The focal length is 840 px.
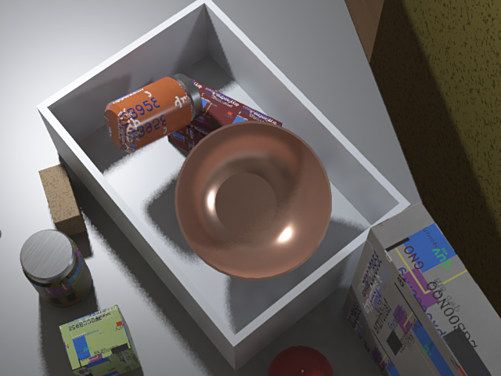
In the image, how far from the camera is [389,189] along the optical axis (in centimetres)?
97.0

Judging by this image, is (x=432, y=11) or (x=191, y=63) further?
(x=432, y=11)

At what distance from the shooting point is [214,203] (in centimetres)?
102.3

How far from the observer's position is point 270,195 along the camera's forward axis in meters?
1.038

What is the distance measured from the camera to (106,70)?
1046 mm

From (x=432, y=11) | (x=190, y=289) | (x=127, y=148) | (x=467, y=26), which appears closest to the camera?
(x=190, y=289)

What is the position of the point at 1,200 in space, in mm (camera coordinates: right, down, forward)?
(-325, 17, 1097)

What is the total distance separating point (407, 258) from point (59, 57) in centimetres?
63.5

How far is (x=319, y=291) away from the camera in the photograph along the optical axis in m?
0.984

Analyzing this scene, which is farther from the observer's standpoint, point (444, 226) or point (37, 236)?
point (444, 226)

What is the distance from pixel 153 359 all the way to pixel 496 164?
1.918 feet

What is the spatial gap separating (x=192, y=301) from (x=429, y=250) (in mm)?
287

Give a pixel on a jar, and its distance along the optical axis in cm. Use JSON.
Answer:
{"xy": [153, 112], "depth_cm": 98.2}

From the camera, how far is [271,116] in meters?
1.134

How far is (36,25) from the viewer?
121.0 cm

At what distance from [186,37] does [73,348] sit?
0.434 metres

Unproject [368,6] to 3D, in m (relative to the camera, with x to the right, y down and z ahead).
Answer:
(0.296, -0.455, 2.113)

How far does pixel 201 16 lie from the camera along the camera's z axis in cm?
110.0
